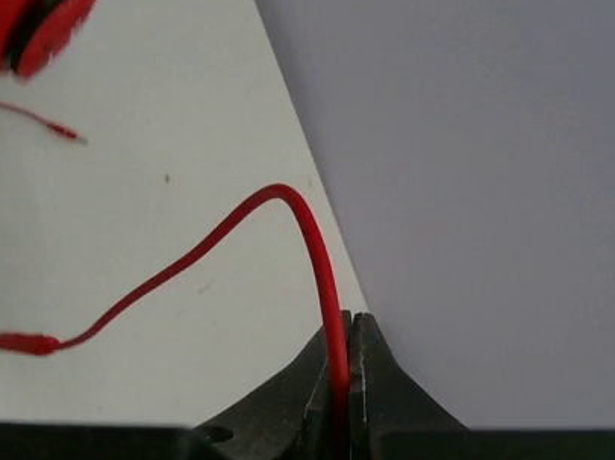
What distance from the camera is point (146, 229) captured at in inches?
22.11

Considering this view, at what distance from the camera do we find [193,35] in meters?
0.641

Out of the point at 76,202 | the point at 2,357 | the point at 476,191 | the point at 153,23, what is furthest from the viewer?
the point at 476,191

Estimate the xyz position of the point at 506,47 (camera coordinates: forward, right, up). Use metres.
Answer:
(0.574, 0.197, 0.180)

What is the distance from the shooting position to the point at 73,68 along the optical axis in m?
0.537

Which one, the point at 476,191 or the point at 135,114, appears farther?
the point at 476,191

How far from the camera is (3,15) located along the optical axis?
0.294 meters

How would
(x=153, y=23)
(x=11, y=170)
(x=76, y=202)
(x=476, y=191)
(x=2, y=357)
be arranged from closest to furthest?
1. (x=2, y=357)
2. (x=11, y=170)
3. (x=76, y=202)
4. (x=153, y=23)
5. (x=476, y=191)

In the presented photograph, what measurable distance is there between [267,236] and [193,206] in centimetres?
10.0

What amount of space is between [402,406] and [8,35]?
11.47 inches

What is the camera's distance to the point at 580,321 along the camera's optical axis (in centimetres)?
62.4

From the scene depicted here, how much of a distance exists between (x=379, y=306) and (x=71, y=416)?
1.362ft

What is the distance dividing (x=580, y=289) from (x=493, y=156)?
17.3 cm

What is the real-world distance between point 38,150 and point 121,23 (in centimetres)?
15.7

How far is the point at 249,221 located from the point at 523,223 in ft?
0.978

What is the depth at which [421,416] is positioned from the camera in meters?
0.081

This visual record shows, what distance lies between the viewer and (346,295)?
2.494 ft

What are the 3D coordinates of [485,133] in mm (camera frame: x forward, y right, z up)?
(617, 189, 102)

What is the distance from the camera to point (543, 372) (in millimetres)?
675

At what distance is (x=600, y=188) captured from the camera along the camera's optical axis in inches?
22.23

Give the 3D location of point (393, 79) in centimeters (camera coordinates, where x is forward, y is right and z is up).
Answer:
(66.0, 9.6, 16.7)

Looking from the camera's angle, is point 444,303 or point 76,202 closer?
point 76,202

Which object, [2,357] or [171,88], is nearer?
[2,357]
